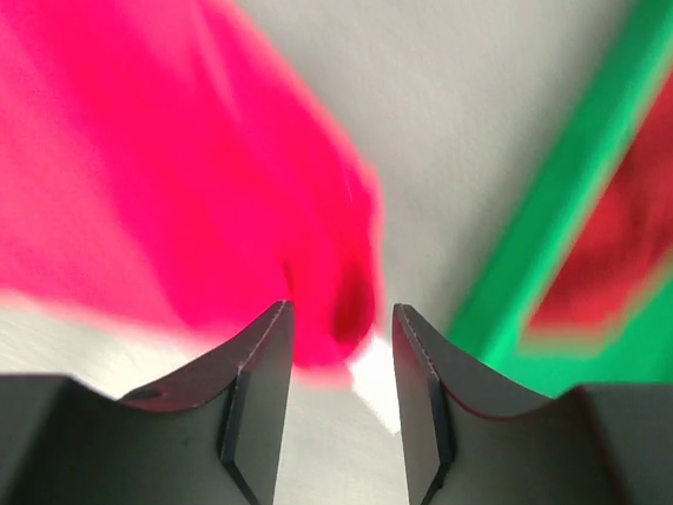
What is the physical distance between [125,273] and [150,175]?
0.05 metres

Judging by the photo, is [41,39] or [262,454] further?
[41,39]

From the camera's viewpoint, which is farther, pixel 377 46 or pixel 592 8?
pixel 592 8

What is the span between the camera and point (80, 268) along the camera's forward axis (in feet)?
0.79

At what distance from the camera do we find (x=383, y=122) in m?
0.28

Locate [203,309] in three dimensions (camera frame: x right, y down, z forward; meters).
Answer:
(-0.074, 0.032, 0.258)

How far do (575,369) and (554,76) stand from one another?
22.7 cm

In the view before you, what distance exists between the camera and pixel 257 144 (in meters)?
0.26

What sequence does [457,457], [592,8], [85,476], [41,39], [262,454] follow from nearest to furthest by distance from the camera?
1. [85,476]
2. [457,457]
3. [262,454]
4. [41,39]
5. [592,8]

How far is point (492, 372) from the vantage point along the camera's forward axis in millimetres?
89

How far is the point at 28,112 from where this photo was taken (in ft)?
0.73

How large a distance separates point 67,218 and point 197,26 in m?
0.12

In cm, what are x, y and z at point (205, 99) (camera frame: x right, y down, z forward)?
(-6.9, -8.0, 24.5)

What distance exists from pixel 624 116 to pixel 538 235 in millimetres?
83

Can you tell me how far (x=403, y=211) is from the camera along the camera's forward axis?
0.29 m

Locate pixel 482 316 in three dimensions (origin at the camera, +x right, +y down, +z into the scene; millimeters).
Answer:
(94, 41, 294)

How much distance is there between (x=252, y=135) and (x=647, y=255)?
0.925ft

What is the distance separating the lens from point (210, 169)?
25.1 cm

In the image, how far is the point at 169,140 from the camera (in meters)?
0.24

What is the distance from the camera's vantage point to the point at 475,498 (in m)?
0.06

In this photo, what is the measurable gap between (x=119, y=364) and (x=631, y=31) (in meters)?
0.38

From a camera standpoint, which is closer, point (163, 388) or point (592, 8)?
point (163, 388)

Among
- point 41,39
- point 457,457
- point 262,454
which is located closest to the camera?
point 457,457
